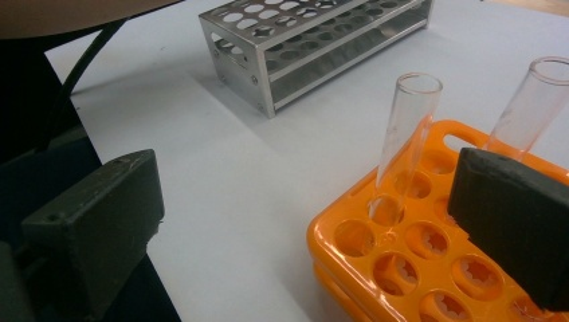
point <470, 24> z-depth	35.1 centimeters
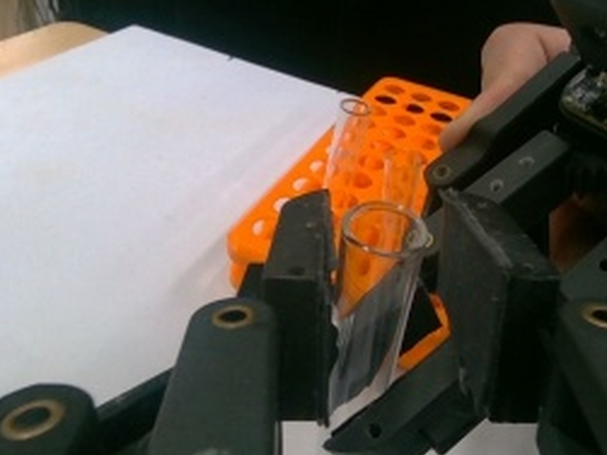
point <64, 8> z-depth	133.8 centimeters
